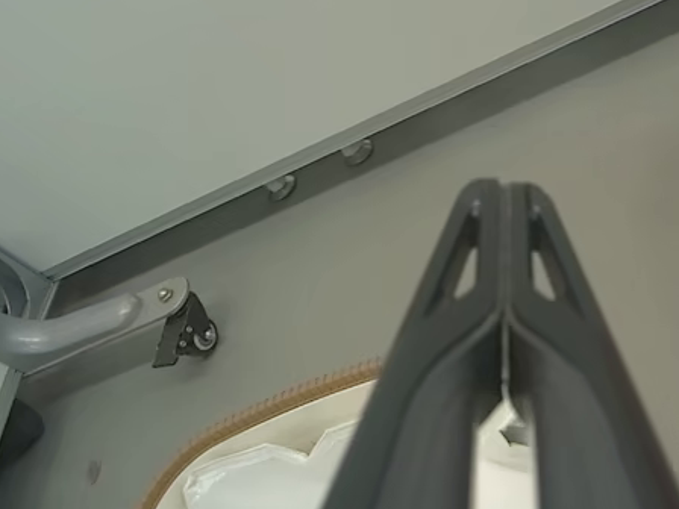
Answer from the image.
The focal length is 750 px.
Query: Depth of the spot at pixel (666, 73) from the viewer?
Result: About 0.667 m.
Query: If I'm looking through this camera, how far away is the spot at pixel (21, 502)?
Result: About 0.865 m.
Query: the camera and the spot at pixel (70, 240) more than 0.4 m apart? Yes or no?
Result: Yes.
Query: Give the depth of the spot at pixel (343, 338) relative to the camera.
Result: About 0.725 m.
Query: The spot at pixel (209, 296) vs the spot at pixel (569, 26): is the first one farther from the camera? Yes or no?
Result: Yes.
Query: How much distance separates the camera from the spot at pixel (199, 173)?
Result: About 0.831 m.
